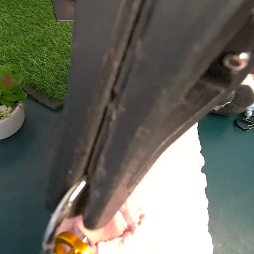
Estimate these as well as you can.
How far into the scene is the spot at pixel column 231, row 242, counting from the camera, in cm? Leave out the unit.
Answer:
25.0
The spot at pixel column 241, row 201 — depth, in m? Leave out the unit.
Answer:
0.286
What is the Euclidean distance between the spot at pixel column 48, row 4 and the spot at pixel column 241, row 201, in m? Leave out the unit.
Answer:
0.496
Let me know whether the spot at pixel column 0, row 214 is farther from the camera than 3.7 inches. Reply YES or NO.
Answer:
YES
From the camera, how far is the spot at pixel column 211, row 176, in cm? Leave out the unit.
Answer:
29.8
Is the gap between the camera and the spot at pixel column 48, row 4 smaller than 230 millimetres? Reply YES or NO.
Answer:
NO
